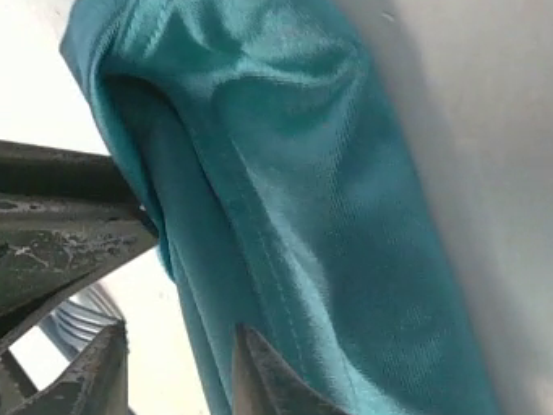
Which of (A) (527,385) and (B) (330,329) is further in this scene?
(B) (330,329)

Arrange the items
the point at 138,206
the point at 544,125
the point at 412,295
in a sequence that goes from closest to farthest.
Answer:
the point at 544,125
the point at 412,295
the point at 138,206

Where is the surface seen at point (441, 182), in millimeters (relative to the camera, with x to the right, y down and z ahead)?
(31, -4, 140)

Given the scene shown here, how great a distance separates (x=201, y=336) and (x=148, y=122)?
57 millimetres

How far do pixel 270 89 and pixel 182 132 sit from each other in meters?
0.027

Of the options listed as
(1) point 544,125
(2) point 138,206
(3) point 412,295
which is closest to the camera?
(1) point 544,125

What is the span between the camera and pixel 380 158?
14.3 cm

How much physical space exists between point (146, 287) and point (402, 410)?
0.420 ft

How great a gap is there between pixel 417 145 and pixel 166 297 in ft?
0.415

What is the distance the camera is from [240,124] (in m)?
0.161

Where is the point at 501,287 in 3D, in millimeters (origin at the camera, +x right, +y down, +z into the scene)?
(41, 15, 136)

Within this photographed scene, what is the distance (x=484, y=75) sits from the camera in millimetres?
128

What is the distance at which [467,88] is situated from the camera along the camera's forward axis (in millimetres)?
130

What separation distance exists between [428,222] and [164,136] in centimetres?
6.5

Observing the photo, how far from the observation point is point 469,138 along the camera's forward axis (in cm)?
13.3

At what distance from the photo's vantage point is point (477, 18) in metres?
0.126

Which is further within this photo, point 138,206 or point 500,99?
point 138,206

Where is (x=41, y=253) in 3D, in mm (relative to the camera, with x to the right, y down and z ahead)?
(-55, 11, 158)

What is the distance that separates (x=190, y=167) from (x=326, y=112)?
39mm

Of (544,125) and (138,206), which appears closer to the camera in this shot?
(544,125)

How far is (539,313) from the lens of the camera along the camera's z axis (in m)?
0.131

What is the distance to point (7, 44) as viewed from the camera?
29.3 centimetres

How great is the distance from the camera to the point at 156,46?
15.3 centimetres
